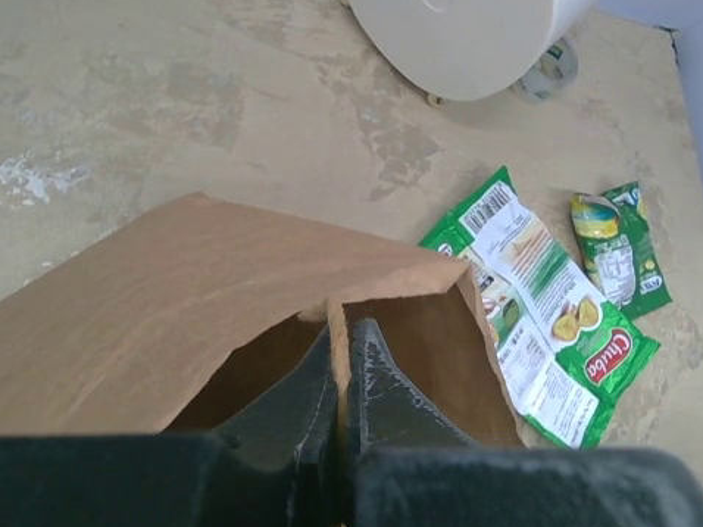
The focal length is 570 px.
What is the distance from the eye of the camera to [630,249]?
69.4cm

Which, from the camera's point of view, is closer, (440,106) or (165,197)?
(165,197)

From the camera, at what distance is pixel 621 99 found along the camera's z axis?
0.805m

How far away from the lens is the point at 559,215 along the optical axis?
70.4 centimetres

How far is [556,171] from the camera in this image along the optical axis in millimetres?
719

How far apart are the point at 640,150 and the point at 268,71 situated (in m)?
0.550

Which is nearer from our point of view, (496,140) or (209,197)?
(209,197)

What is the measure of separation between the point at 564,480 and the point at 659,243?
0.852 m

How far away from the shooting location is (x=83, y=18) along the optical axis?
0.518 meters

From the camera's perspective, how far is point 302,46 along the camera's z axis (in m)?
0.605

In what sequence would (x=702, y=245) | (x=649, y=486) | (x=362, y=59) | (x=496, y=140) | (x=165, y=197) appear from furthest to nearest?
(x=702, y=245)
(x=496, y=140)
(x=362, y=59)
(x=165, y=197)
(x=649, y=486)

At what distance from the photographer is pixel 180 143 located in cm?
53.1

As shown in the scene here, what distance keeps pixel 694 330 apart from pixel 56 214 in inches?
30.84

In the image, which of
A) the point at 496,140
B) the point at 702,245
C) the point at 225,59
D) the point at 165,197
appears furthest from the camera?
the point at 702,245

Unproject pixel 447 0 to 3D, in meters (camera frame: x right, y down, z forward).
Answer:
(0.090, -0.246, 0.517)

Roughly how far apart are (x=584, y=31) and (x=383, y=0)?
39.4 centimetres

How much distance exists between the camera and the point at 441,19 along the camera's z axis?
0.539m

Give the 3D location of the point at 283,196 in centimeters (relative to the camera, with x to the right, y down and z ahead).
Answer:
(-6.6, -6.6, 56.0)

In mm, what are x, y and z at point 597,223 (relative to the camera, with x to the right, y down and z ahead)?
(301, -49, 680)

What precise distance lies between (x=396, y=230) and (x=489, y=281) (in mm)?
113

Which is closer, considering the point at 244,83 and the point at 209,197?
the point at 209,197

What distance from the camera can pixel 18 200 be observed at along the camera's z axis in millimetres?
468

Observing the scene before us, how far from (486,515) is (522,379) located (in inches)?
24.23
